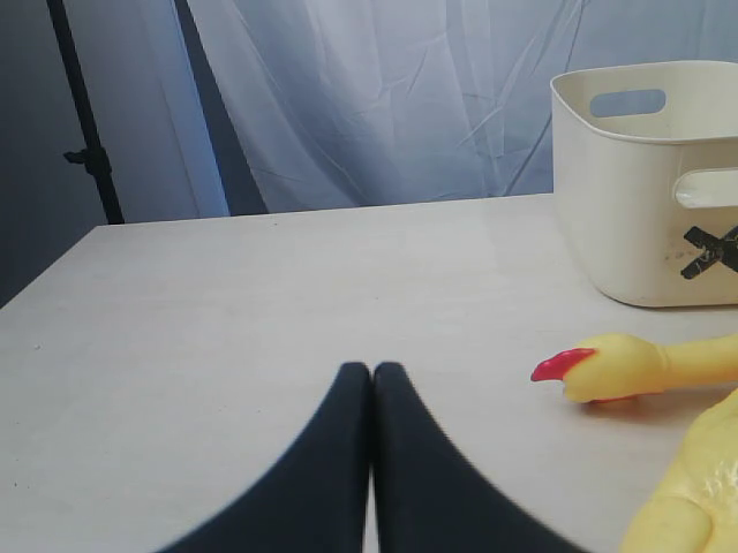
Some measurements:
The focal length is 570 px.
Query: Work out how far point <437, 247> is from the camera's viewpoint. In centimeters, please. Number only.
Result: 59.6
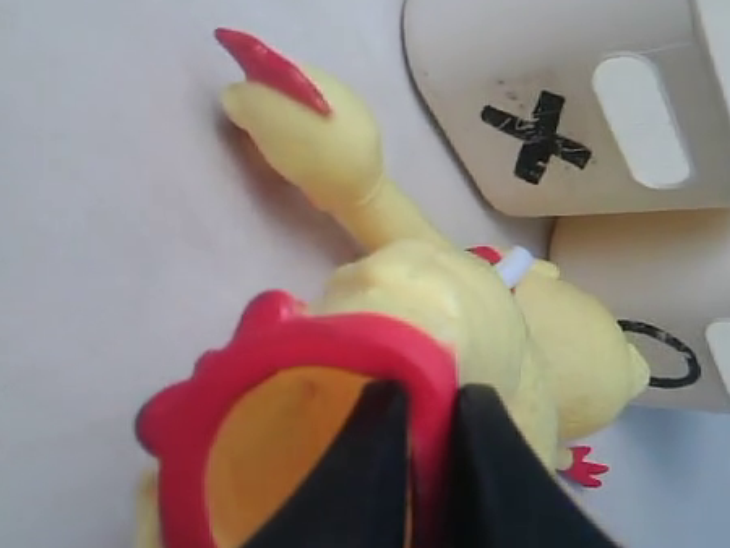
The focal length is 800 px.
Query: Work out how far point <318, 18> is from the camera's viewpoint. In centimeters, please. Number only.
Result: 34.1
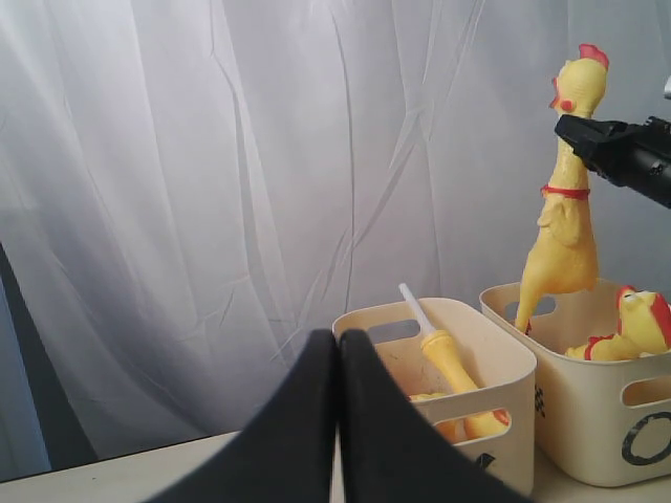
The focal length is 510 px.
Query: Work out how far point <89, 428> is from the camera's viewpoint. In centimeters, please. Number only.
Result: 98.6
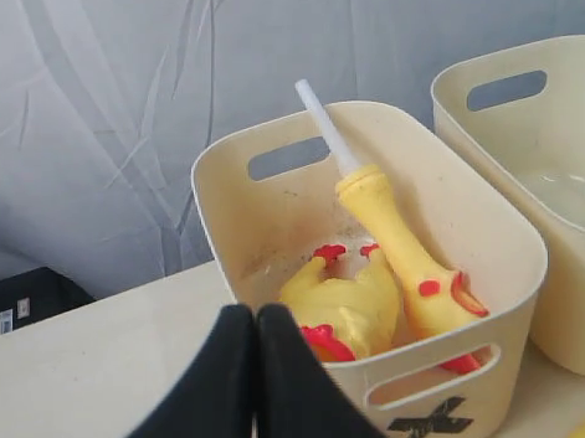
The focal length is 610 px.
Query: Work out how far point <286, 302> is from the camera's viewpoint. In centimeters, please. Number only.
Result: 44.3
